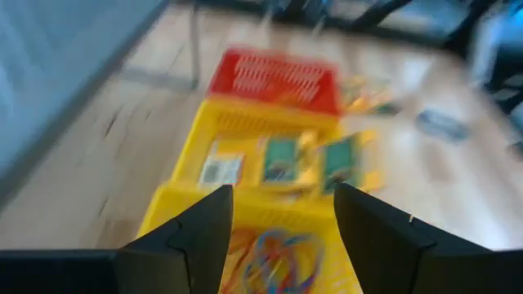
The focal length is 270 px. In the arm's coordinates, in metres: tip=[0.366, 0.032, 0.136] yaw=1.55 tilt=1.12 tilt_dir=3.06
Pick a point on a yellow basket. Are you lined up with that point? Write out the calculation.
Yellow basket: at (262, 215)
Where the gripper would land if it went straight down: (258, 288)
Error right in the picture ≈ 0.001 m
Error up in the picture ≈ 0.049 m
Picture right, in the arm's axes = (cos(yaw), sin(yaw)) = (cos(1.55), sin(1.55)) = (0.021, 1.000)
Picture up, in the arm's axes = (-sin(yaw), cos(yaw)) = (-1.000, 0.021)
Move = error right × picture right + error up × picture up = 0.001 × (0.021, 1.000) + 0.049 × (-1.000, 0.021) = (-0.049, 0.002) m
Target = tip + move = (0.366, 0.032) + (-0.049, 0.002) = (0.317, 0.034) m
Distance to move = √((-0.049)² + 0.002²) = 0.049 m
Lined up (within 0.02 m)? 0.049 ≥ 0.02, so no
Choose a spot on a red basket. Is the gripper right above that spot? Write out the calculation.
Red basket: at (267, 77)
Where the gripper would land if it went straight down: (258, 288)
Error right in the picture ≈ 0.007 m
Error up in the picture ≈ 0.270 m
Picture right, in the arm's axes = (cos(yaw), sin(yaw)) = (cos(1.55), sin(1.55)) = (0.021, 1.000)
Picture up, in the arm's axes = (-sin(yaw), cos(yaw)) = (-1.000, 0.021)
Move = error right × picture right + error up × picture up = 0.007 × (0.021, 1.000) + 0.270 × (-1.000, 0.021) = (-0.270, 0.013) m
Target = tip + move = (0.366, 0.032) + (-0.270, 0.013) = (0.096, 0.045) m
Distance to move = √((-0.270)² + 0.013²) = 0.270 m
Lined up (within 0.02 m)? 0.270 ≥ 0.02, so no
